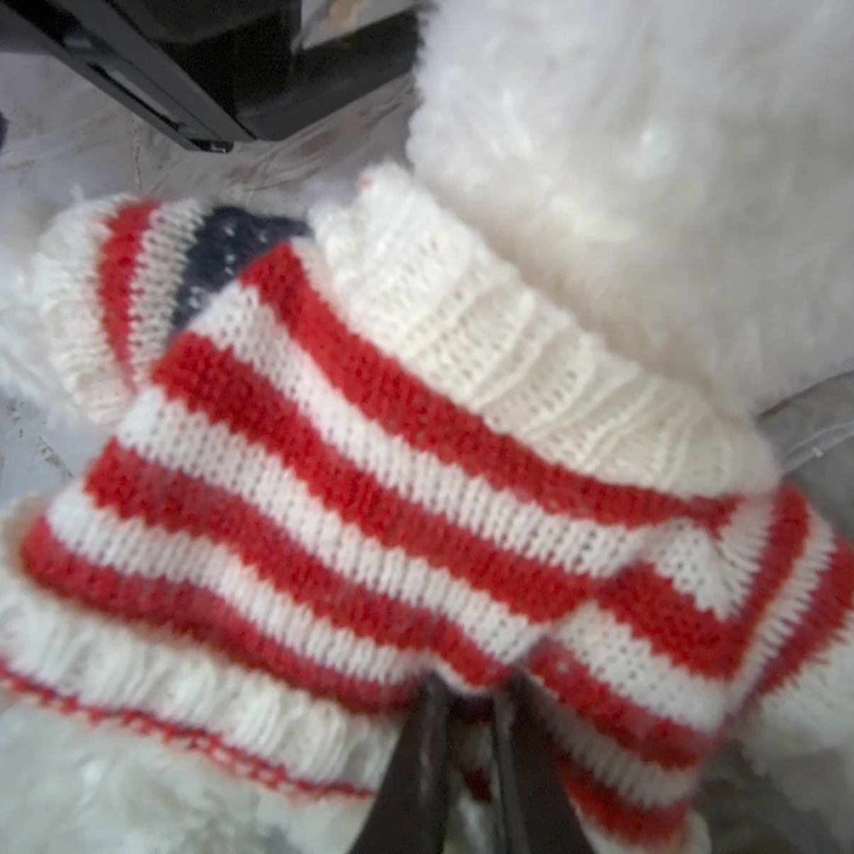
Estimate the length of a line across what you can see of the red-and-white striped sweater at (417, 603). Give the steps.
True size ≈ 8.4 cm
Endpoints: (337, 802), (542, 297)
Size in the image = sqrt((542 - 337)^2 + (802 - 297)^2) = 545 px
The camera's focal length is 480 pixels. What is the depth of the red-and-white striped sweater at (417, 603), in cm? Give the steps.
Distance from the camera = focal length * true size / size in the image = 480 * 8.4 / 545 = 7.4 cm
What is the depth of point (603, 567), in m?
0.074
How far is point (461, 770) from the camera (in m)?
0.081
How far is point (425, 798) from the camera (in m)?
0.064
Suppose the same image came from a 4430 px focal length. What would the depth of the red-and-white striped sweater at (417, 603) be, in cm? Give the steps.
Distance from the camera = focal length * true size / size in the image = 4430 * 8.4 / 545 = 68.3 cm
